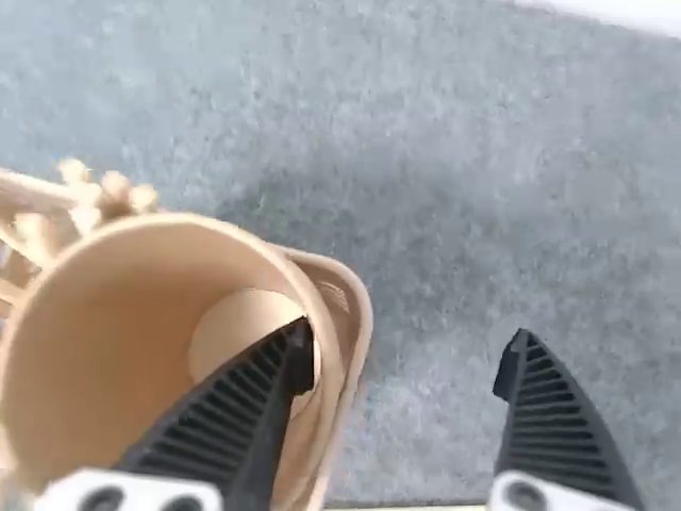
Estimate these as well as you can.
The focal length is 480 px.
The surface at column 172, row 430 — depth?
Answer: 3.4 inches
If you measured from the camera, would the surface at column 472, row 433 or the surface at column 339, row 75 be closer?
Answer: The surface at column 472, row 433
Is the surface at column 302, row 383 nearer the camera than the surface at column 494, row 89, or is it the reverse?
Answer: The surface at column 302, row 383
What is the distance between the camera and the surface at column 341, row 43?
Answer: 12.4 inches
How far apart, point to point, are the surface at column 493, row 50 and the surface at column 472, row 433?
Answer: 9.2 inches
